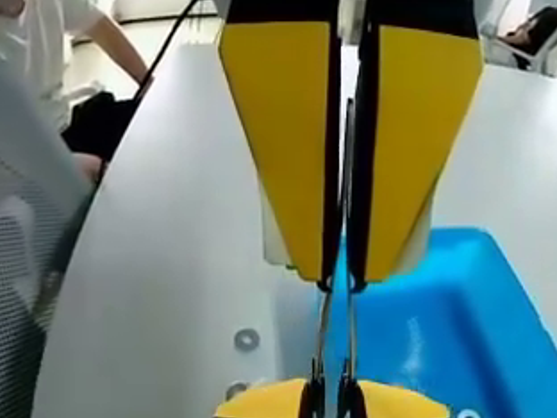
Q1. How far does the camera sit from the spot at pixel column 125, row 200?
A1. 0.330 m

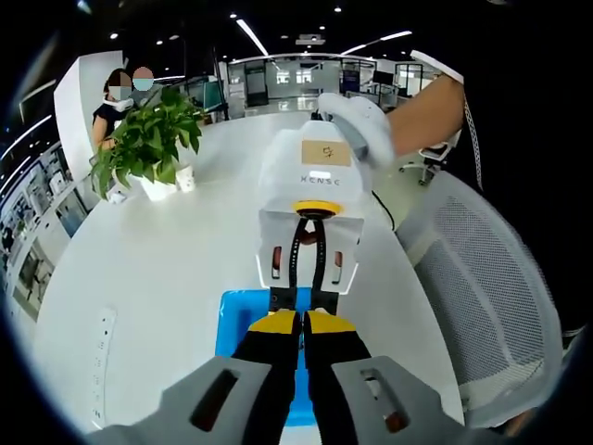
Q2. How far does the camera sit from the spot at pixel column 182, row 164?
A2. 0.488 m

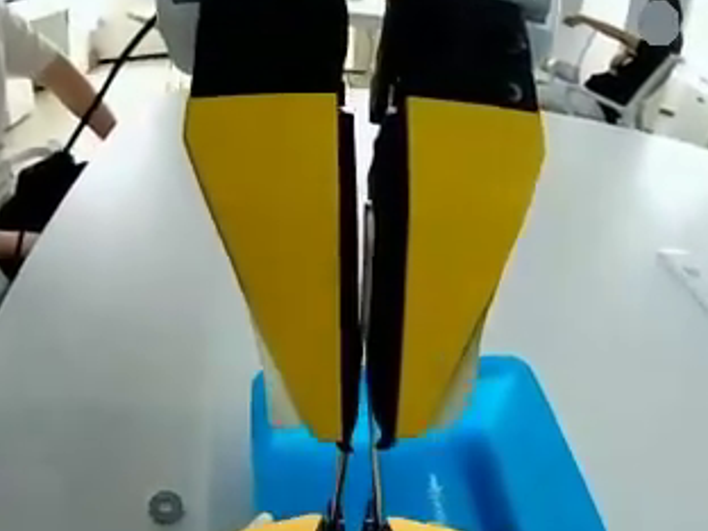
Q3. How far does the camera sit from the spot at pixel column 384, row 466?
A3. 0.208 m

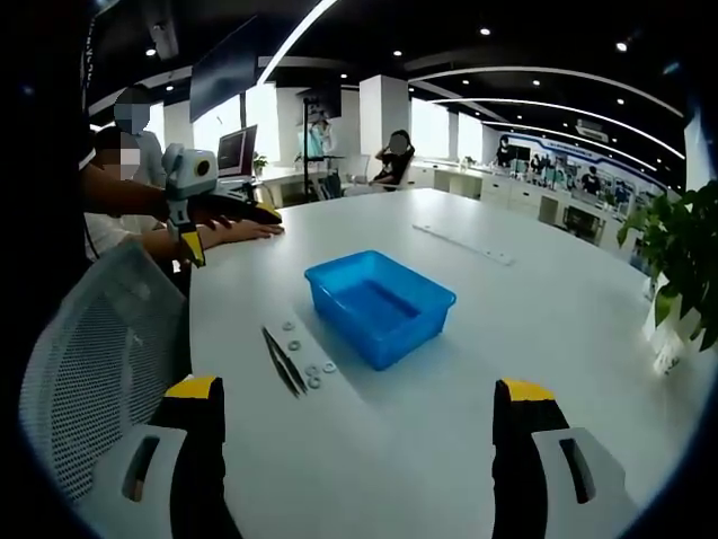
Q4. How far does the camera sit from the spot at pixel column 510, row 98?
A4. 3.359 m

